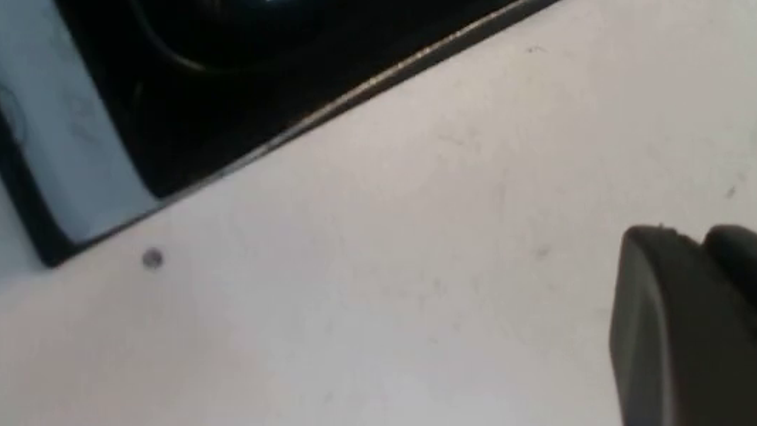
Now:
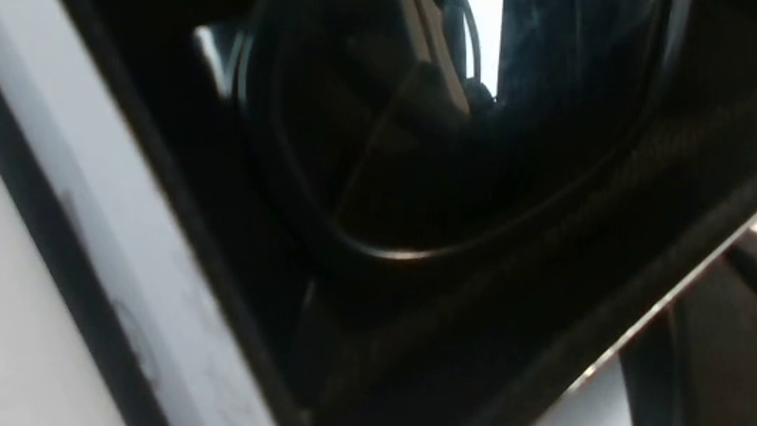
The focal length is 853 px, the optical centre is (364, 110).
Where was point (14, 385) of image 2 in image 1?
out of view
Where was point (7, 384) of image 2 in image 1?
out of view
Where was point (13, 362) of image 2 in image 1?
out of view
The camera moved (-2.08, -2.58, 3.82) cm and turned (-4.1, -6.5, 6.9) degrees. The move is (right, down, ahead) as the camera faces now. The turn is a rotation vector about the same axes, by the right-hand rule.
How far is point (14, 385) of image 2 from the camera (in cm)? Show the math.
In image 1: out of view, so can't triangulate
Depth: about 11.8 cm
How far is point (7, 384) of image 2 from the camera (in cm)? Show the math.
In image 1: out of view, so can't triangulate
Depth: about 11.8 cm
